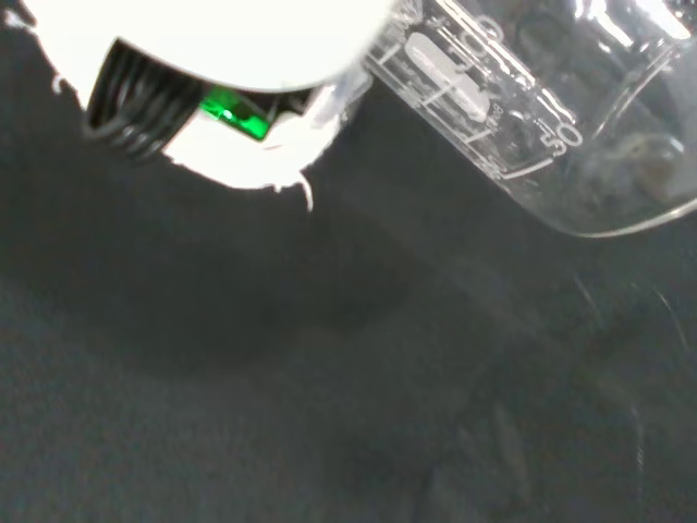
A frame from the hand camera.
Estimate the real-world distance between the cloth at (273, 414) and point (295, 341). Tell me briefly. From the cloth at (273, 414) to point (295, 341) it is 3.1 centimeters.
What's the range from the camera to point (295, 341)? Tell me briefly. From the lens, point (295, 341) is about 28.0 centimeters away.
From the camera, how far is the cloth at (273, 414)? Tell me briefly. The distance between the lens and the cloth at (273, 414) is 27.5 centimeters.
